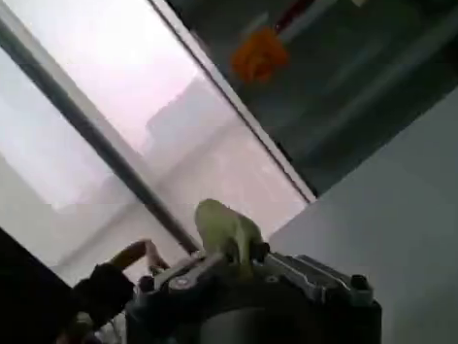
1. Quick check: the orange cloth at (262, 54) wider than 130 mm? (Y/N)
Y.
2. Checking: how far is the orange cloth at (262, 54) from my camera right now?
Somewhere near 109 cm.
